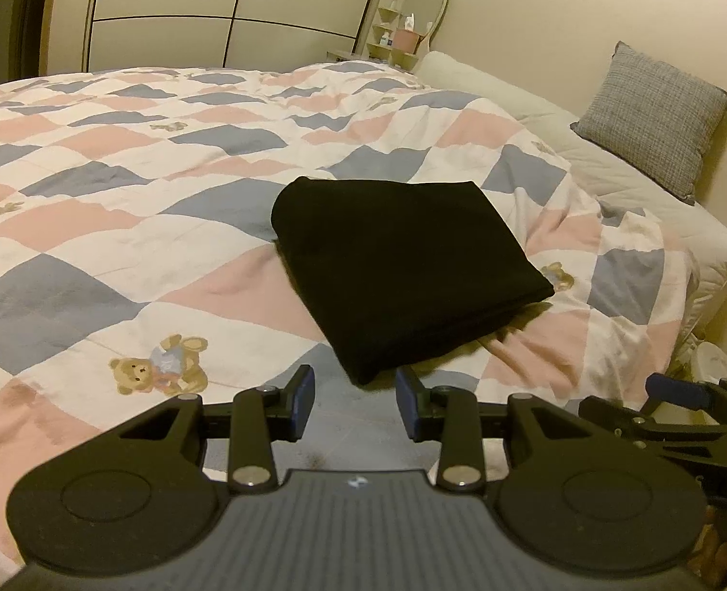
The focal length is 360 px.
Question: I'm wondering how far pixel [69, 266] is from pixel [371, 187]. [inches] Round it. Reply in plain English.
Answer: As the crow flies, pixel [371, 187] to pixel [69, 266] is 12 in.

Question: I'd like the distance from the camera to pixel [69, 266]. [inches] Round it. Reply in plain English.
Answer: The estimated depth of pixel [69, 266] from the camera is 9 in.

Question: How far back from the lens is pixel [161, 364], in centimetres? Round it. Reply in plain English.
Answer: The camera is separated from pixel [161, 364] by 21 cm.

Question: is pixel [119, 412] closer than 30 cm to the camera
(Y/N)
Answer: Y

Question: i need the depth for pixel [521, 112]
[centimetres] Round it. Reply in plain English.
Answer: The camera is separated from pixel [521, 112] by 96 cm.

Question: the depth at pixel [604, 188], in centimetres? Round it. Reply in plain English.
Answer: Along the camera's viewing axis, pixel [604, 188] is 74 cm out.

